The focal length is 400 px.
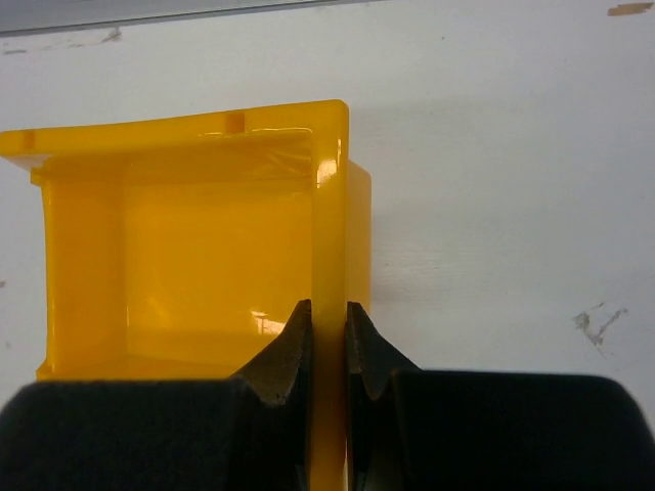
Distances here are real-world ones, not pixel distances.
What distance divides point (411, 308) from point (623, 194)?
0.538ft

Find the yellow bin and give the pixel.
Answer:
(185, 174)

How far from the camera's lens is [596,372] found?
0.260m

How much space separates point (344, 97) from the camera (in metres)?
0.299

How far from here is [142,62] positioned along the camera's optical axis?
31.9 centimetres

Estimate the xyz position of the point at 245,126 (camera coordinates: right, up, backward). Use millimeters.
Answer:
(-30, 42, -133)

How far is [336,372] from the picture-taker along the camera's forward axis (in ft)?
0.401

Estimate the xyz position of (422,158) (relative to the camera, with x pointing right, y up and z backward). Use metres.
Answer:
(0.062, 0.067, -0.289)

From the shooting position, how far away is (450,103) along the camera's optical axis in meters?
0.291

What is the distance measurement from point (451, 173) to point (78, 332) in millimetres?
246

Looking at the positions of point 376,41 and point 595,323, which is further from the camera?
point 376,41

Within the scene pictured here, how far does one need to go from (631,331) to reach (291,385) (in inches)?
10.97

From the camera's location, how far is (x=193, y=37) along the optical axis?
0.318 metres

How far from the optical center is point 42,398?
34 mm

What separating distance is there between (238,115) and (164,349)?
13.3 cm

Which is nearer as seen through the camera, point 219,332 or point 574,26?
point 219,332

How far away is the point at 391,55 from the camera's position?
11.80 inches
